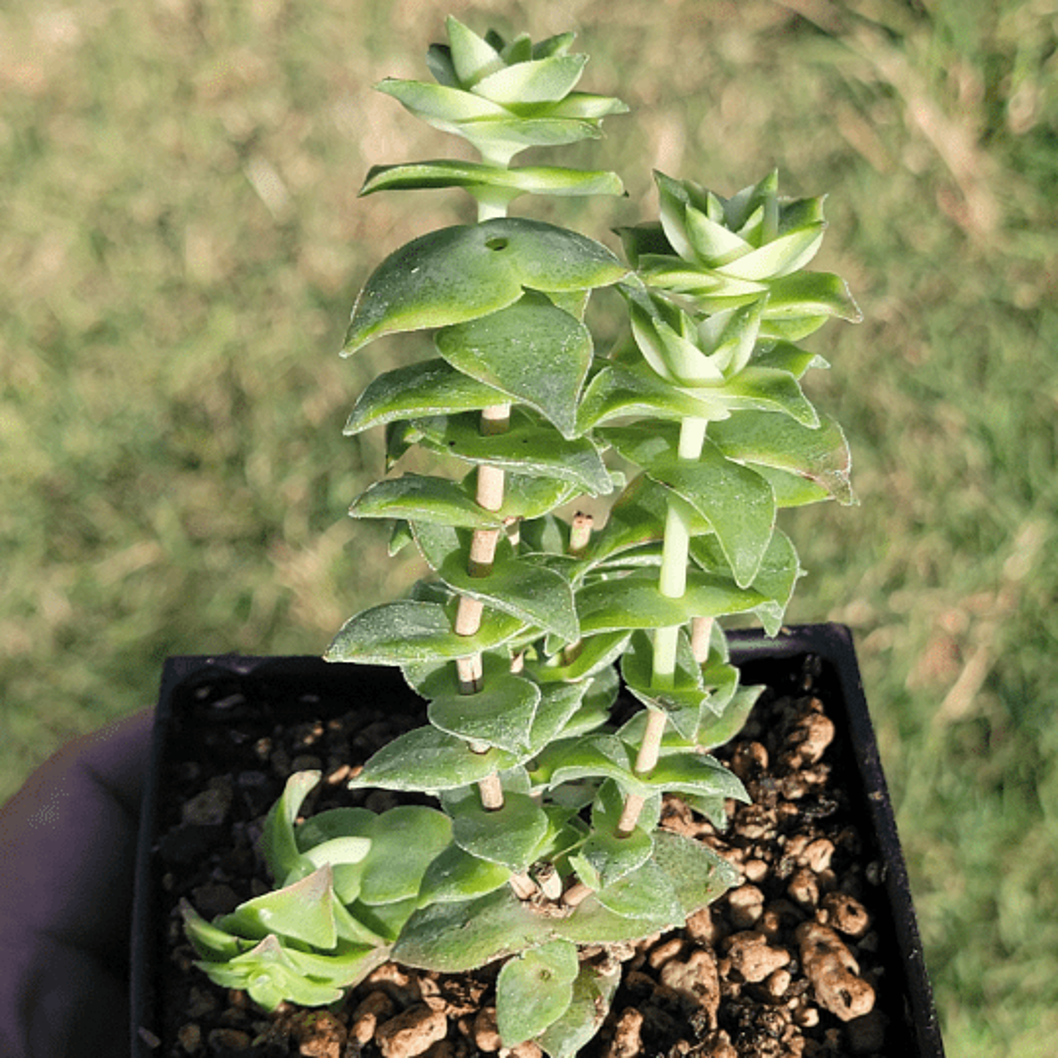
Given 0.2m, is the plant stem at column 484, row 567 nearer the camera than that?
Yes
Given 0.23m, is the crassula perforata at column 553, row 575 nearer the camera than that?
Yes
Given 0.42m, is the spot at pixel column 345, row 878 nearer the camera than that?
Yes
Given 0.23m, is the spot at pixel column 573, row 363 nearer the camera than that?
Yes
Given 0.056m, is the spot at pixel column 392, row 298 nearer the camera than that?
No
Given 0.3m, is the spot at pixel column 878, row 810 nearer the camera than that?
Yes
